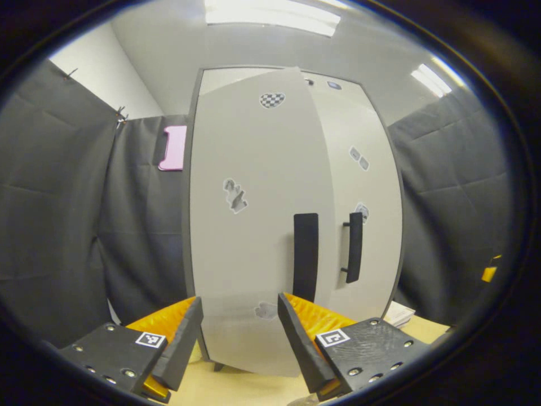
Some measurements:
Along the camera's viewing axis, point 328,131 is 36.0 cm out.
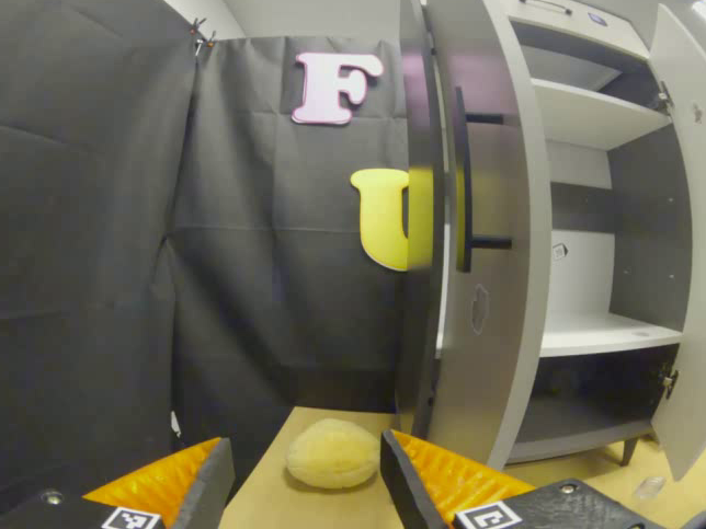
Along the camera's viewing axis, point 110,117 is 61.5 cm out.
